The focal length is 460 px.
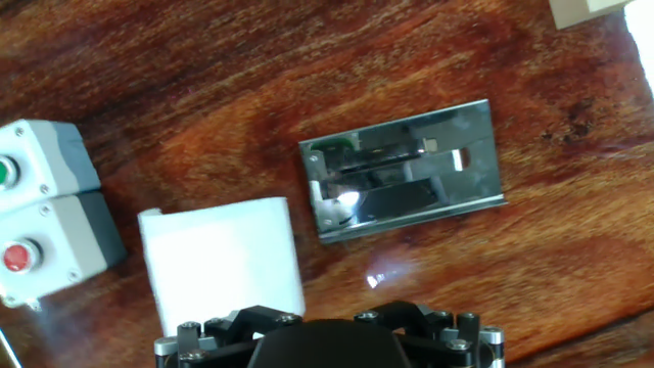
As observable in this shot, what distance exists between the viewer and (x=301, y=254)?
18.11 inches

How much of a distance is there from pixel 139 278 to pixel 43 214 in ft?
0.395

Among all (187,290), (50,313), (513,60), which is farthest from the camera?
(50,313)

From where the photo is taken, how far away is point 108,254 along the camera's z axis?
0.433 m

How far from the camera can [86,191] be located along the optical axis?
0.436 metres

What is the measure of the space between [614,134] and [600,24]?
0.338 ft

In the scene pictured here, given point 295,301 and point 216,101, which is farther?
point 216,101

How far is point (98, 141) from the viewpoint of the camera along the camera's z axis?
1.494 ft

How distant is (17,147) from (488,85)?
0.417m

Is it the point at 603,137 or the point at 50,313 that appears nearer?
the point at 603,137

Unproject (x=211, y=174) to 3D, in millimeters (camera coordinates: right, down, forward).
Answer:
(-118, -16, 455)

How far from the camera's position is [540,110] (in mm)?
437

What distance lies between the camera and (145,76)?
44.7cm

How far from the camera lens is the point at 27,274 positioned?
1.251 feet

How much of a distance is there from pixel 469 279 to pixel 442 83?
0.192 m

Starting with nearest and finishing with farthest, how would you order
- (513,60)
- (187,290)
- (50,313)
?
(187,290)
(513,60)
(50,313)

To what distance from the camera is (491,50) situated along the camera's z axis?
43.3 centimetres

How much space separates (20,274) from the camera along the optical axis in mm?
374

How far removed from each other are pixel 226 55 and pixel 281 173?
124 millimetres

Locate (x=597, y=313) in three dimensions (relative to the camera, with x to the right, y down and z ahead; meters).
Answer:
(0.261, 0.120, 0.453)

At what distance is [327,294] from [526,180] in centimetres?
22.4

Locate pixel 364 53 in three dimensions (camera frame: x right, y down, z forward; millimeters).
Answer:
(32, -130, 438)
